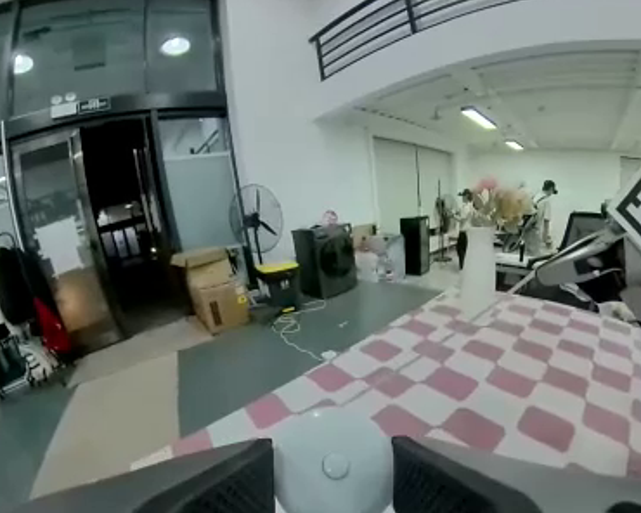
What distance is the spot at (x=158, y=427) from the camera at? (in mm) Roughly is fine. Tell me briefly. 1240mm, roughly.
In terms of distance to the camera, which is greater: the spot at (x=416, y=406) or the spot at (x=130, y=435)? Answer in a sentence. The spot at (x=130, y=435) is deeper.
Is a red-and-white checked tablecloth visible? yes
